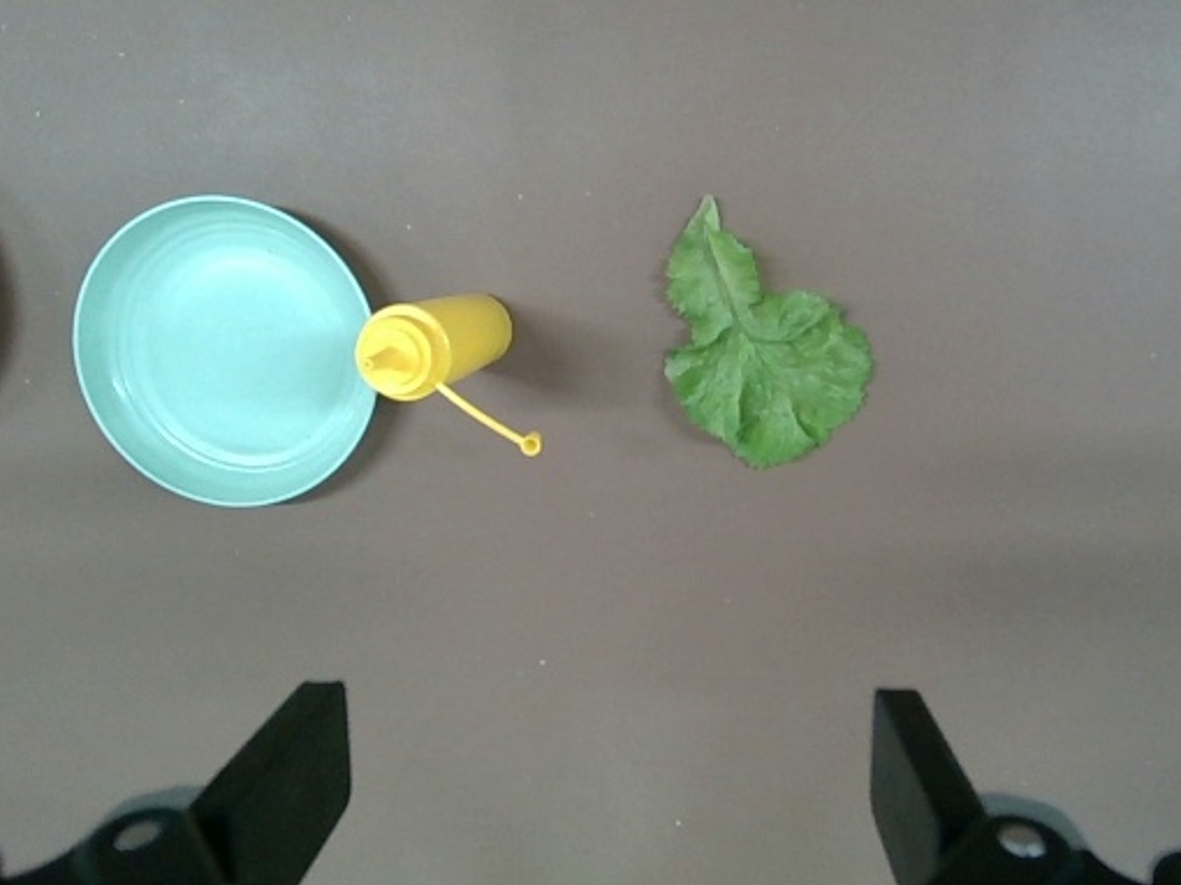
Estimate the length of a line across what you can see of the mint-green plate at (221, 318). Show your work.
Physical size ≈ 19.8 cm
Edge pixels: (214, 195), (230, 505)
Apparent size = √((230 − 214)² + (505 − 195)²) = 310 px
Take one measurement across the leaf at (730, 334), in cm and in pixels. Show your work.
Physical size ≈ 14.3 cm
Edge pixels: (667, 278), (836, 427)
Apparent size = √((836 − 667)² + (427 − 278)²) = 225 px
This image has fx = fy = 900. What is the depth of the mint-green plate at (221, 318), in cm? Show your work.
Depth = focal length × physical size / apparent size = 900 × 19.8 / 310 = 57.5 cm
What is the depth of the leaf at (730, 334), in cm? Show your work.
Depth = focal length × physical size / apparent size = 900 × 14.3 / 225 = 57.2 cm
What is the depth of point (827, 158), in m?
0.55
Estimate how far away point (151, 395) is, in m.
0.59
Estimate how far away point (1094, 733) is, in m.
0.60
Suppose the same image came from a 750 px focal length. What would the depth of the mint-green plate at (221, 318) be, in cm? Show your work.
Depth = focal length × physical size / apparent size = 750 × 19.8 / 310 = 47.9 cm
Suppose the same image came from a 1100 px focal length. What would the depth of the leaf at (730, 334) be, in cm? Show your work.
Depth = focal length × physical size / apparent size = 1100 × 14.3 / 225 = 69.9 cm
